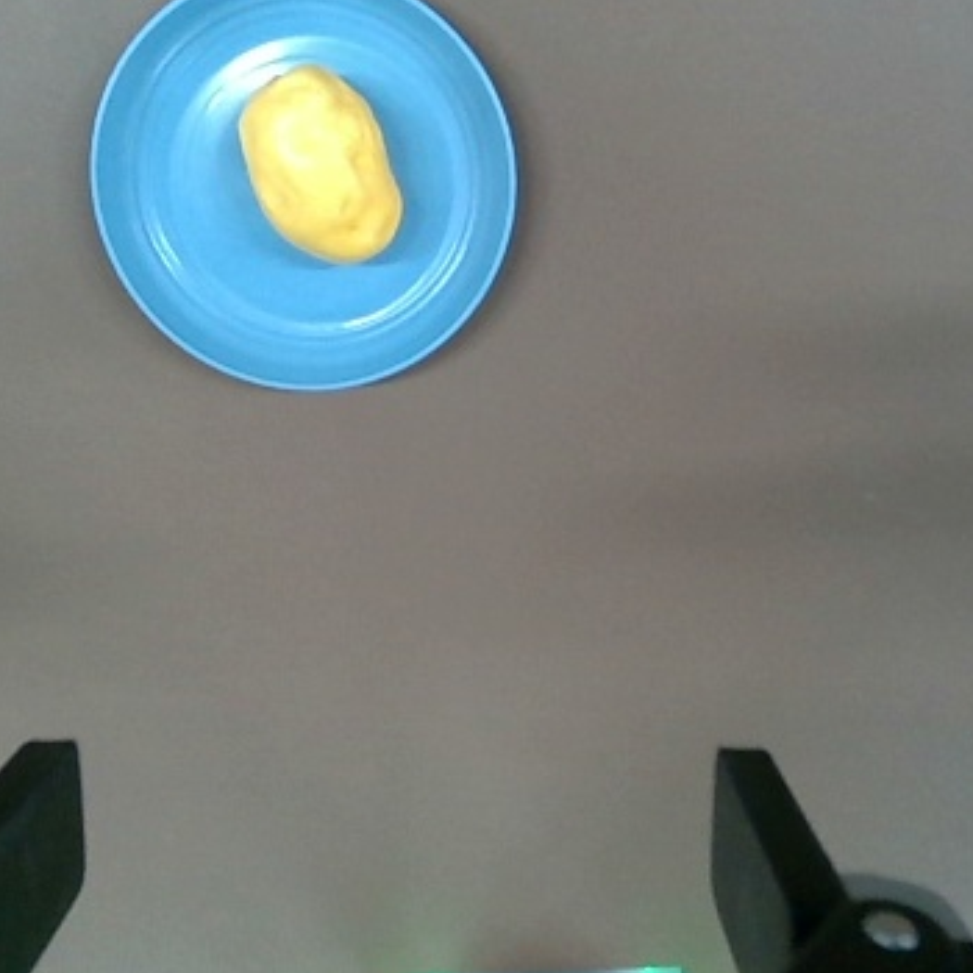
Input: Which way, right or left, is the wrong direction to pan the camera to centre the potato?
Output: right
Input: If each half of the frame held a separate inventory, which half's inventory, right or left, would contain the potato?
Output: left
